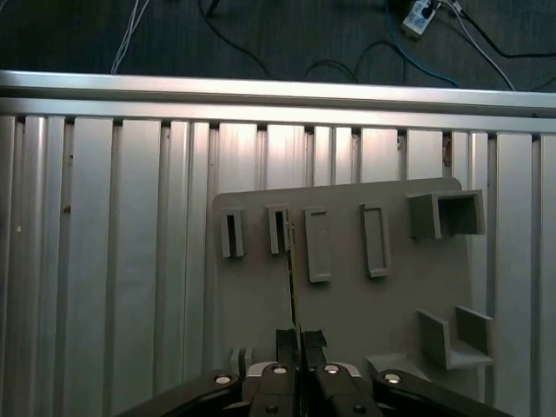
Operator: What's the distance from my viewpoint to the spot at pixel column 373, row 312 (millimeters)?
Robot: ~279 mm.
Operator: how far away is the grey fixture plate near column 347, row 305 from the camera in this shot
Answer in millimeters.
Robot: ~278 mm.
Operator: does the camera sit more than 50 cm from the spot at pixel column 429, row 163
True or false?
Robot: False.
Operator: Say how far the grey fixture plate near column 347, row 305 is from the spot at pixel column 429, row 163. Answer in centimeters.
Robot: ~14 cm.
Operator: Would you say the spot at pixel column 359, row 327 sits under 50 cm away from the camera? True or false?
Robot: True.
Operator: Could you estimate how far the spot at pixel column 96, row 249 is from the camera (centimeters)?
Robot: ~28 cm.
